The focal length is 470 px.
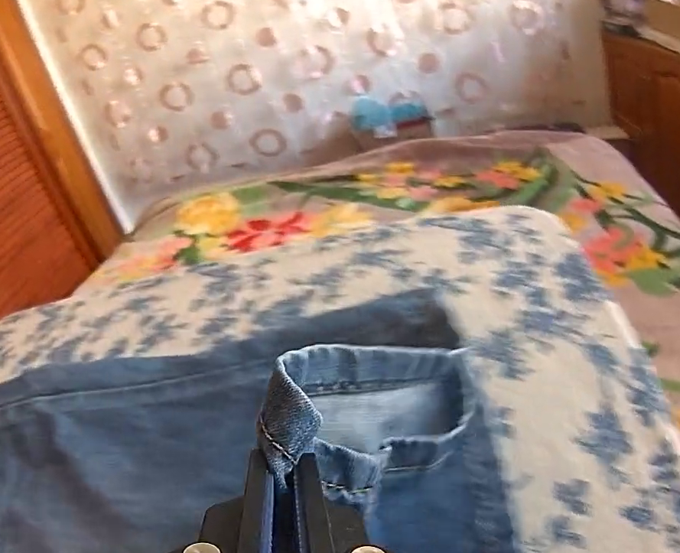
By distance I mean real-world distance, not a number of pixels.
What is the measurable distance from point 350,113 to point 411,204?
1.045 m

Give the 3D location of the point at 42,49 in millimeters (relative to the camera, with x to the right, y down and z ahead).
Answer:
(-1386, -1184, 1781)

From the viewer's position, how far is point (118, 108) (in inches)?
77.97

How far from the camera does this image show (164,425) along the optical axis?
24.6 centimetres

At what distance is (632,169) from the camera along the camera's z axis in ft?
3.381

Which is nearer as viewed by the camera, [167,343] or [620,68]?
[167,343]

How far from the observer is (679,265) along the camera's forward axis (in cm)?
67.8

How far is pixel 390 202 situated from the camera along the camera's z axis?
1.120m

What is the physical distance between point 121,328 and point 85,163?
2.101m

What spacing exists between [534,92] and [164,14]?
5.250ft

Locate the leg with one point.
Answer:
(391,400)

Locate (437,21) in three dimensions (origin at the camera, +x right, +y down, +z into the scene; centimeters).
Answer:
(42.6, -106.1, 172.2)

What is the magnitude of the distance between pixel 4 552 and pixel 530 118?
7.055ft

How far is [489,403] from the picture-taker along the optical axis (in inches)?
9.29

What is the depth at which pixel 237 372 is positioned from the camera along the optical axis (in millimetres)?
265

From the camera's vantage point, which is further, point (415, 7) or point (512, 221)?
point (415, 7)

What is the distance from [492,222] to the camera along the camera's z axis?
38.6 cm

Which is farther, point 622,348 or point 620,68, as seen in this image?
point 620,68
